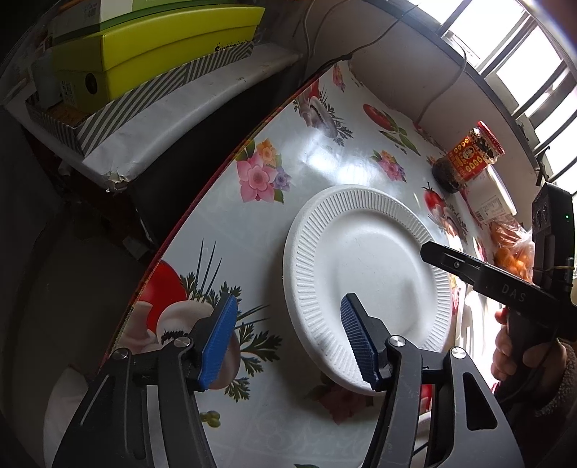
Taking pixel (131, 82) as the reference, how far behind it is pixel (168, 170) in depth? 9.6 cm
Taking pixel (149, 311) as the reference, how far behind it is pixel (252, 232) in depth? 5.0 cm
What's the z-distance of pixel (195, 106) from the camera? 19.3 cm
What is the direct line distance between pixel (338, 195) and pixel (252, 232)? 7.6 cm
distance camera pixel (338, 195) 17.5 cm
Depth reading at pixel (424, 277)? 18.6 cm
